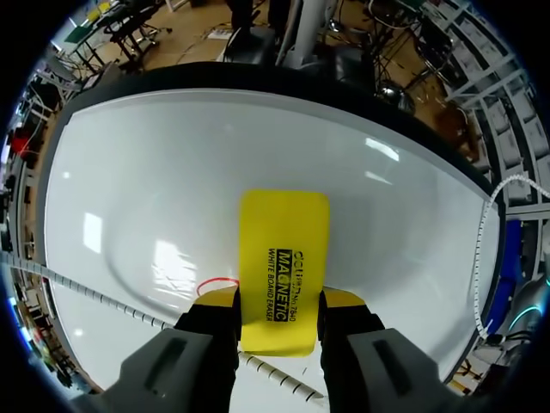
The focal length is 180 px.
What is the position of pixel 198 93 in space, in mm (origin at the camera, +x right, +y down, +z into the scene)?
(-75, -108, 129)

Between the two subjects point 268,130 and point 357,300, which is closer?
point 357,300

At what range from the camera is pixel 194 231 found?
123 millimetres

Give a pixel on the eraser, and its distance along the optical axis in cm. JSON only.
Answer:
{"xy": [284, 257], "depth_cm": 8.7}

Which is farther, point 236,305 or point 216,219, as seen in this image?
point 216,219

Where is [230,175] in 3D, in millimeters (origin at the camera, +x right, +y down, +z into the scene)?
(-36, -25, 128)

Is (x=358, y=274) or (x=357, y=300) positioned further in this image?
(x=358, y=274)

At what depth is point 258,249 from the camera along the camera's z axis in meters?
0.088

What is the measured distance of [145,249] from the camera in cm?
11.9

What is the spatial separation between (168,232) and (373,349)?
14.5 cm

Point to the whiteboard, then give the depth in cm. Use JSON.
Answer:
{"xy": [155, 172], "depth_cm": 12.3}

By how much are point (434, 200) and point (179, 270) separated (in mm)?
251

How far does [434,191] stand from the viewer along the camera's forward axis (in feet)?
0.466

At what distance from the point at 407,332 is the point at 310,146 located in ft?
0.730

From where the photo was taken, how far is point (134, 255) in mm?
117

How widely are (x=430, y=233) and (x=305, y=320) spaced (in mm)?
157

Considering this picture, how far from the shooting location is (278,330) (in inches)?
3.37

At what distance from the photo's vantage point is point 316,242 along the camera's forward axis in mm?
88

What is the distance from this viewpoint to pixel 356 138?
13.7 centimetres
